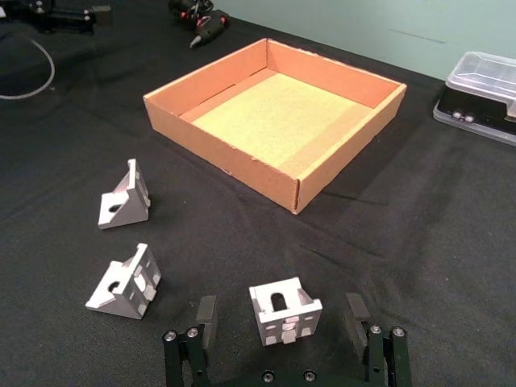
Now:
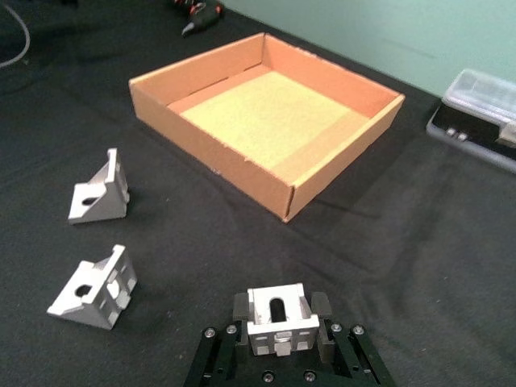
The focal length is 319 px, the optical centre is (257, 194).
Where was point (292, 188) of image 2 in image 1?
[298, 181]
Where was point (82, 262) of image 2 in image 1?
[112, 262]
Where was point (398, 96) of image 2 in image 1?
[401, 85]
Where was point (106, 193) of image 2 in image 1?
[128, 199]
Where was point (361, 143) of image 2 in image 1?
[365, 134]
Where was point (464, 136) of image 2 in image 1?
[471, 118]
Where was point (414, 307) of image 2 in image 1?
[423, 286]
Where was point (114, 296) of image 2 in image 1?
[142, 289]
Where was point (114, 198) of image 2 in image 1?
[137, 204]
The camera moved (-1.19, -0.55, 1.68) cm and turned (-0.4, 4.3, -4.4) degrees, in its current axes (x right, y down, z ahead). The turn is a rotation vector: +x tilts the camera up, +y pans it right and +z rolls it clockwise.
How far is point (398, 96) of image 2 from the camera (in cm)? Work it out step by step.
Same point in image 1: (401, 85)
Lens distortion: small
With the camera's turn undone = (401, 85) rotated by (0.4, -4.3, 4.4) degrees = (381, 96)
Disparity in x = 381 − 398 = -17 px
Pixels from centre = 381 − 257 = 124 px
Depth = (focal length × move right − pixels from centre × move ahead) / disparity = (319 × (-1.19) − 124 × 1.68) / (-17) = (-379.61 − 208.32) / (-17) = -587.93 / (-17) = 34.6 cm
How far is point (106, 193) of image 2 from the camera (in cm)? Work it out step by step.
Same point in image 1: (128, 199)
Lens distortion: small
With the camera's turn undone = (128, 199) rotated by (0.4, -4.3, 4.4) degrees = (99, 186)
Disparity in x = 99 − 106 = -7 px, too small to triangulate
Depth ≈ 21.9 cm
